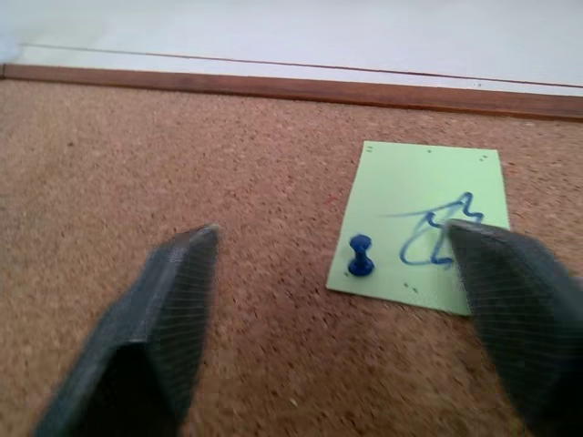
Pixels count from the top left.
Query: How far away from the viewer does pixel [337, 279] sit in inches? Round it. Just the number.
Result: 4
Query: Is it the case that pixel [475, 156] lies farther from the camera than pixel [25, 100]? Write 1 for yes and 0 for no.
Result: 0
Query: What's the extra depth of pixel [67, 125] beyond pixel [219, 317] in inches? Round it. Just the number.
Result: 3
Query: Is pixel [31, 88] in front of pixel [284, 421], as seen from the camera? Write 1 for yes and 0 for no.
Result: 0
